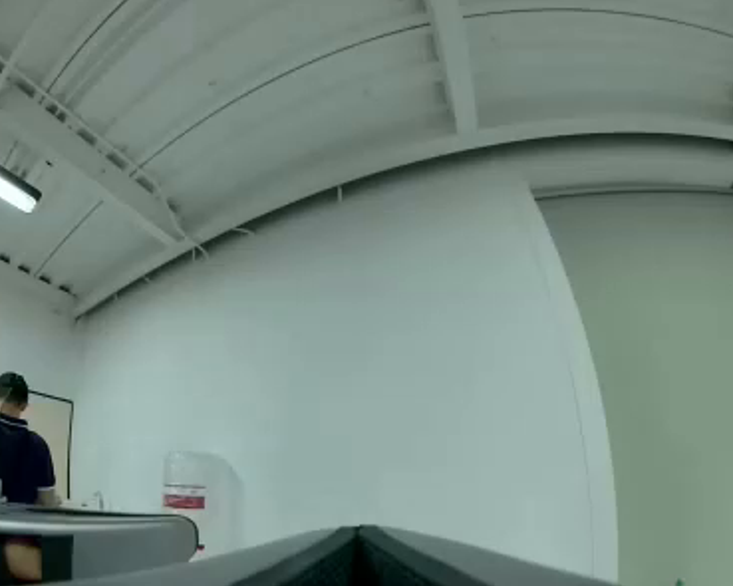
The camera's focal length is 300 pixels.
> camera to the point at (237,348) distance pls
Roughly 145 cm
> Looking at this photo, what's the depth of the point at (497,132)?
Roughly 143 cm
> Please identify which of the point at (598,251) and the point at (110,364) is nearest the camera.
The point at (598,251)
> Next, the distance between the point at (179,161) and the point at (155,229).
Roughly 46 cm
> Compute the depth of the point at (179,161) in camera coordinates.
Roughly 162 cm
> Distance of the point at (418,428) from the lens?
Roughly 98 cm
> distance from the point at (497,132) to the point at (418,428)?
Roughly 145 cm
> Next, the distance between the point at (237,348) and the point at (110,364).
Roughly 144 cm
